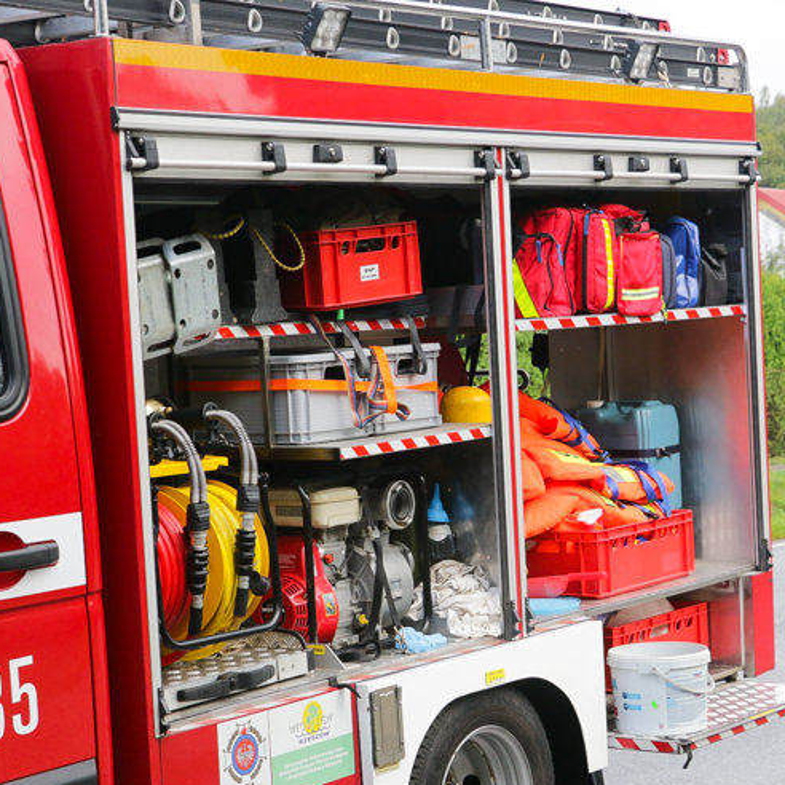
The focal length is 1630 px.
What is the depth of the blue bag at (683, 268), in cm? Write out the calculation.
Edge pixels: (681, 217), (687, 307)
Physical size ≈ 38.3 cm
Size in pixels = √((687 - 681)² + (307 - 217)²) = 90 px
Distance from the camera = focal length · physical size / size in pixels = 1630 · 38.3 / 90 = 693.7 cm
